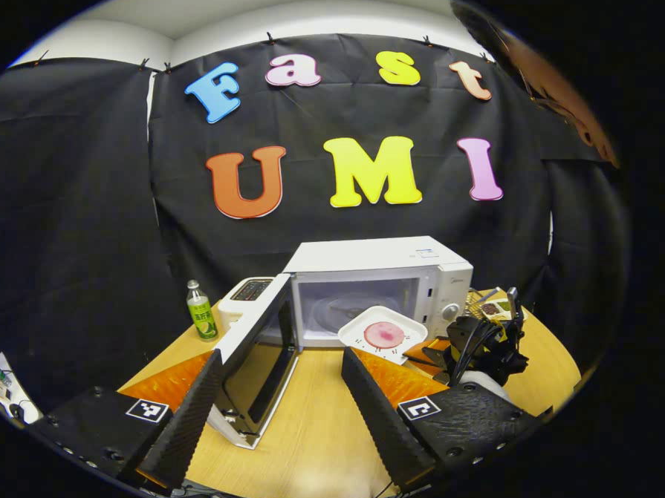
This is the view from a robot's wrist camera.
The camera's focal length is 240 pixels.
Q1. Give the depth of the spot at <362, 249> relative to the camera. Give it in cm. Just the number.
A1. 60.0

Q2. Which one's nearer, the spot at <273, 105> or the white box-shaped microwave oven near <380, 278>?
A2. white box-shaped microwave oven near <380, 278>

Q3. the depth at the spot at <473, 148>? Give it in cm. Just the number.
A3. 76.1

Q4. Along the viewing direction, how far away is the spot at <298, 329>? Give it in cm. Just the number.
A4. 51.9

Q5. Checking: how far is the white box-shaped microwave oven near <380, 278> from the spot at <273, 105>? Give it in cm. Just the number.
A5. 79.7

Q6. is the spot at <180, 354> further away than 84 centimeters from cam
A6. no

